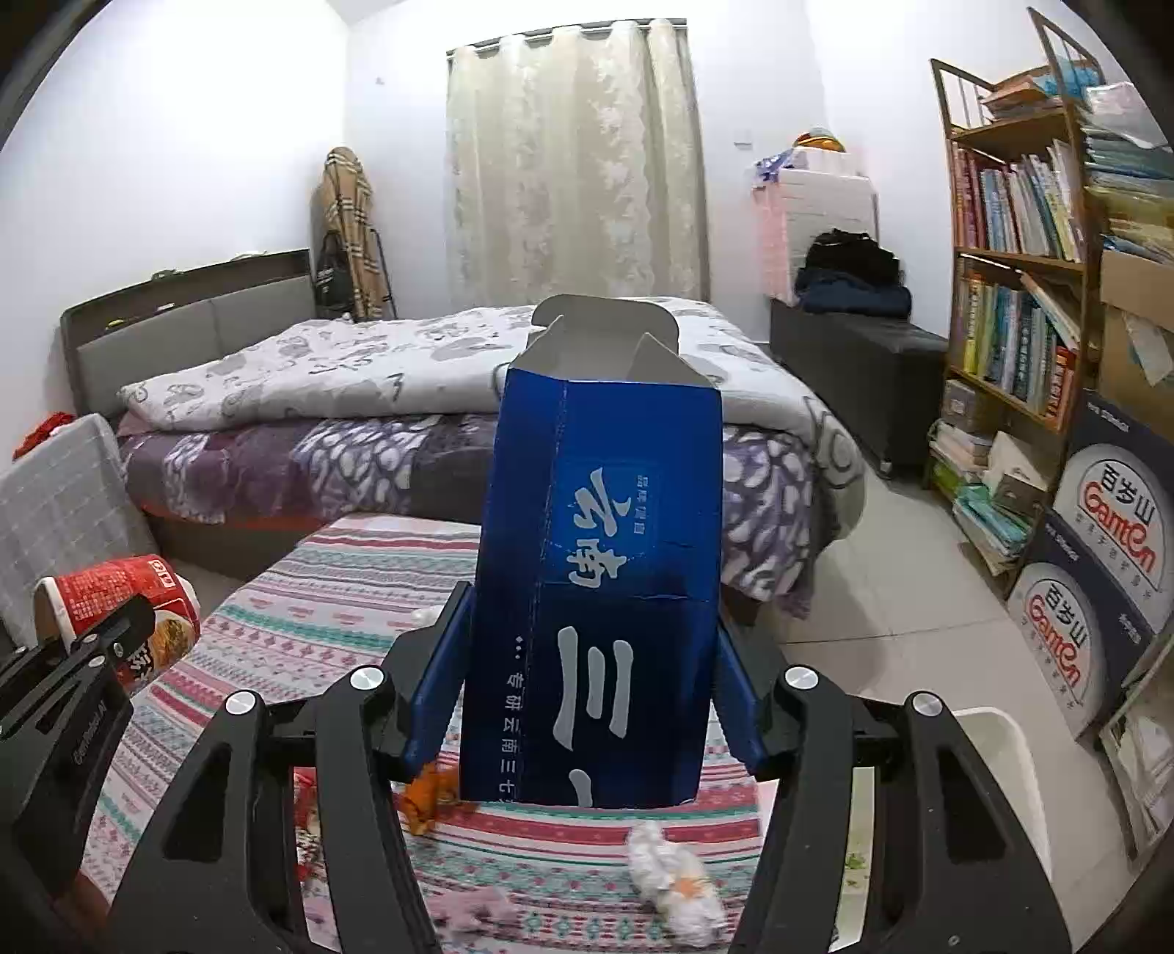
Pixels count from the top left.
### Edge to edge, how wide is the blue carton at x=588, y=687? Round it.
roughly 5 centimetres

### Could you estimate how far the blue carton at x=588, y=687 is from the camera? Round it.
roughly 9 centimetres

